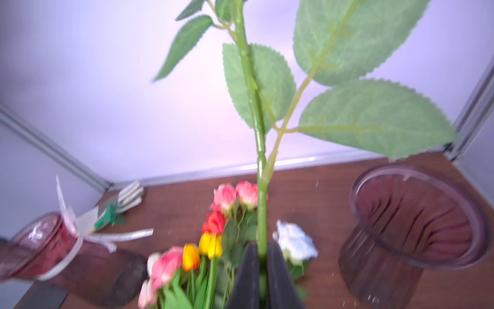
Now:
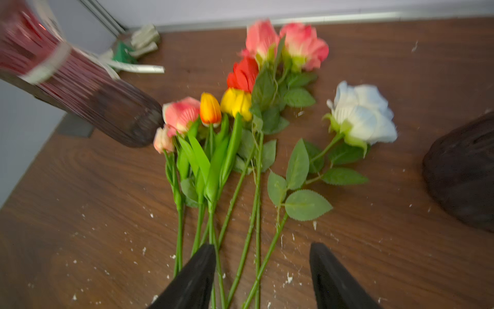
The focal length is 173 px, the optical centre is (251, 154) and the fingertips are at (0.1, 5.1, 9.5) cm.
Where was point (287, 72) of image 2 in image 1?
[244, 213]
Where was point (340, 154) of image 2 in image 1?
[291, 271]
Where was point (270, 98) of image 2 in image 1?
[235, 239]
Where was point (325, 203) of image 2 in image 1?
out of view
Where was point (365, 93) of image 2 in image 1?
[292, 228]
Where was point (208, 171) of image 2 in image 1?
out of view
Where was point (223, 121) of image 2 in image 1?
[201, 263]
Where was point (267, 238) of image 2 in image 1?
out of view
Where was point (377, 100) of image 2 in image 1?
[299, 232]
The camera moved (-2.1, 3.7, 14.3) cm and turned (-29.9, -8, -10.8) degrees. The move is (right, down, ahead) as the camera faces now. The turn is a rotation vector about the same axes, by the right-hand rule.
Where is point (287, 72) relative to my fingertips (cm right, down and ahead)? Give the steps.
Match in image 1: (244, 213)
Lens distortion: small, but non-square pixels can throw off triangulation
Depth by eye: about 28.6 cm
Right of the camera: about 5.8 cm
Down from the camera: about -12.7 cm
Offset = (right, down, depth) - fingertips = (5.8, -12.7, 28.6) - (0.1, 5.1, 9.5) = (5.7, -17.8, 19.1) cm
Between the fingers? no
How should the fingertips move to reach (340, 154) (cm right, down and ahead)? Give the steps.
Match in image 1: (291, 271)
Lens distortion: small
Corrected for the turn = (291, 271) rotated by (29.9, 8, 10.8) degrees = (296, 175)
Shift in x = 296 - 340 = -44 px
Pixels from centre = 296 - 251 = 45 px
Depth = (focal length * move right - pixels from centre * move ahead) / shift = (173 * (-2.1) - 45 * 14.3) / (-44) = (-363.3 - 643.5) / (-44) = -1006.8 / (-44) = 22.9 cm
Right of the camera = (x - centre x) * depth / focal length = (340 - 251) * 22.9 / 173 = 11.8 cm
Down from the camera = (y - centre y) * depth / focal length = (154 - 154) * 22.9 / 173 = 0.0 cm
Offset = (right, down, depth) - fingertips = (11.8, 0.0, 22.9) - (0.1, 5.1, 9.5) = (11.7, -5.1, 13.4) cm
Between the fingers? no
